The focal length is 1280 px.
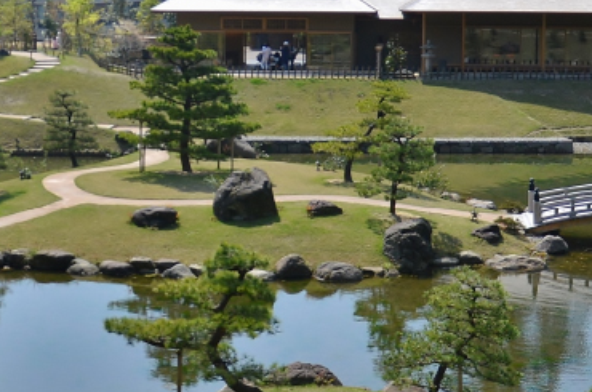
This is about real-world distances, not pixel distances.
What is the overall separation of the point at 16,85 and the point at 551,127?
26.6 metres

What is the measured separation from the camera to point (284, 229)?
37583 mm

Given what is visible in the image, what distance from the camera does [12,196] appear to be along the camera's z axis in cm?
4224

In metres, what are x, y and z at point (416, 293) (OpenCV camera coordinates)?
(3.19, 2.58, 33.55)

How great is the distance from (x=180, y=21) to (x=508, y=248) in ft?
135

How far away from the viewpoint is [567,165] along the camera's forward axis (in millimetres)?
54964

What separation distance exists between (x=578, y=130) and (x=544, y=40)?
30.8 feet

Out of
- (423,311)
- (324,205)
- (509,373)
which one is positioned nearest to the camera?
(509,373)

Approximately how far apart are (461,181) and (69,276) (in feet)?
63.6

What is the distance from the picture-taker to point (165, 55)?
1739 inches

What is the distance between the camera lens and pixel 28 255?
36.7 m

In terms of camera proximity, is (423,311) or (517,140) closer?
(423,311)

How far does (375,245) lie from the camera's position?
121 ft

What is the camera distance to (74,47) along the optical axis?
79.6 meters

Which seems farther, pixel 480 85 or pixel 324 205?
pixel 480 85

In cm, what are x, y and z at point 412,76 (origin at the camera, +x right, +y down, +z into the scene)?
(617, -638, 6784)

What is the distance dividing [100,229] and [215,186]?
590 cm

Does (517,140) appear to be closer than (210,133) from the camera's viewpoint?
No

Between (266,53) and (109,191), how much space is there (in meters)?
29.6

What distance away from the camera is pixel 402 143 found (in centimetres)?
3912

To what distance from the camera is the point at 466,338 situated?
2183 cm

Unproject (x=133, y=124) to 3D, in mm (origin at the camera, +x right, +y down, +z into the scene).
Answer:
(-7467, -3311, 59551)

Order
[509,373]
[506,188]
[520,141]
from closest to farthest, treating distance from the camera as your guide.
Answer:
1. [509,373]
2. [506,188]
3. [520,141]
